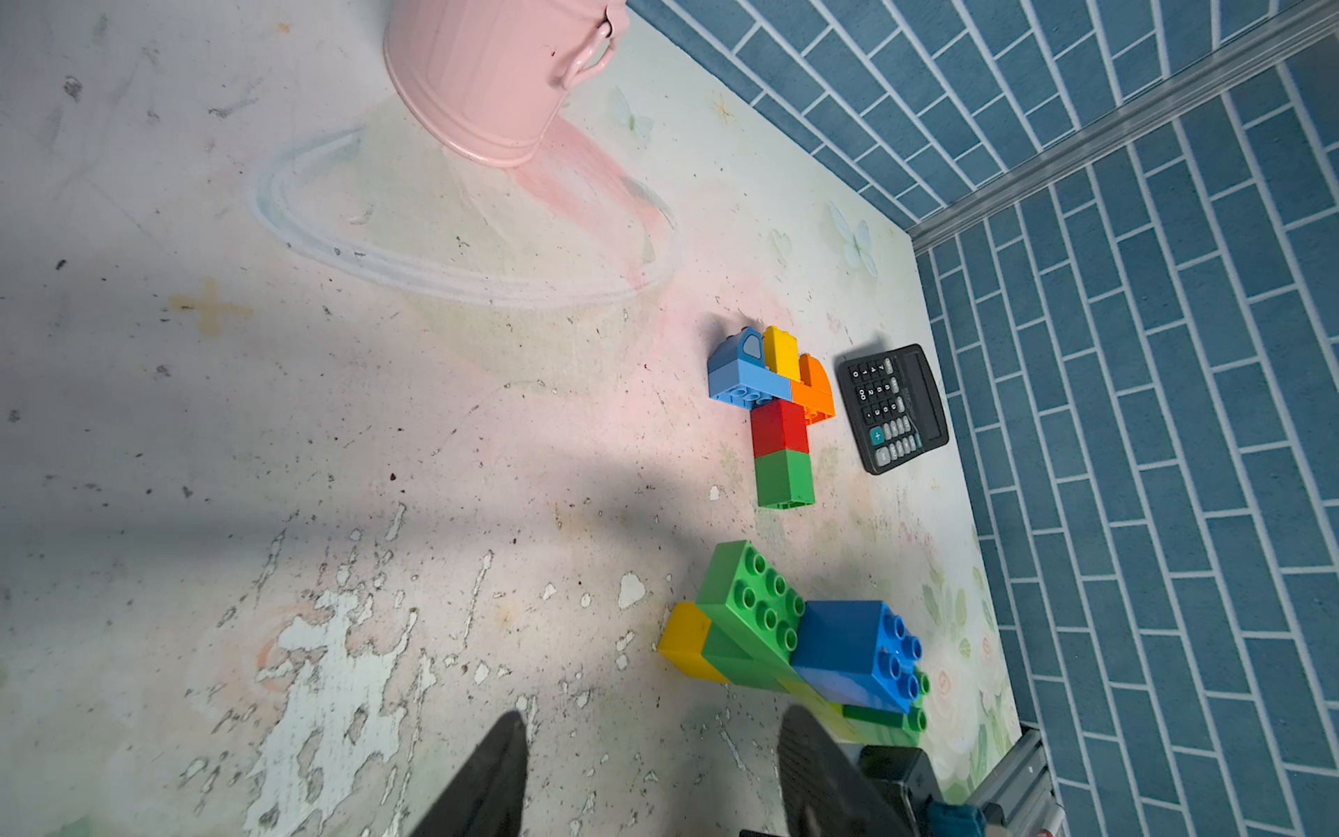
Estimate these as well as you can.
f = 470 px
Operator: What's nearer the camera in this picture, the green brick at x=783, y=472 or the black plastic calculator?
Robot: The green brick.
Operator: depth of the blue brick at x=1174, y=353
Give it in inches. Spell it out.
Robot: Twenty-three inches.
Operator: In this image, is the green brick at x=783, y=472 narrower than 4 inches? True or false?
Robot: True.
